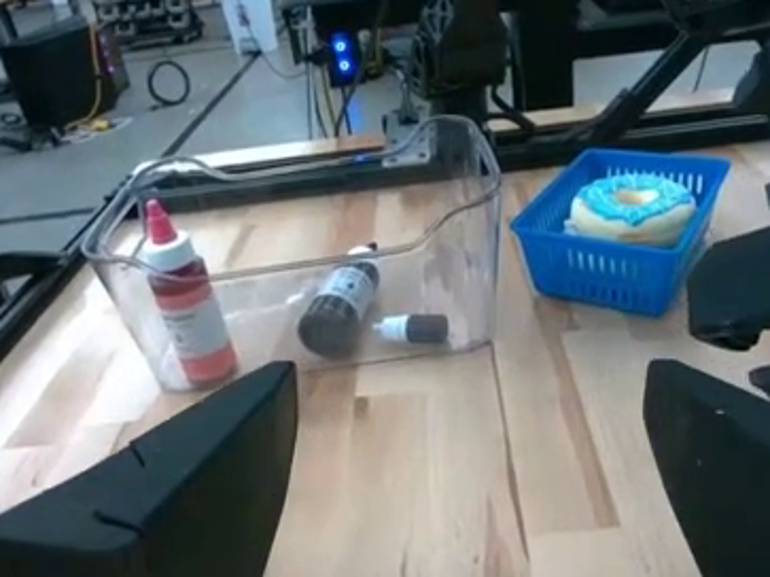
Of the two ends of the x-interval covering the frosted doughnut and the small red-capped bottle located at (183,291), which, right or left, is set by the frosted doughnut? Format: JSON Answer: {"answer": "right"}
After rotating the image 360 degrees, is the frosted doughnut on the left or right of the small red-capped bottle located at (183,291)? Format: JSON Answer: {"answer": "right"}
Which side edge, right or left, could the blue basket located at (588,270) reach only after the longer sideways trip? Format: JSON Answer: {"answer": "left"}
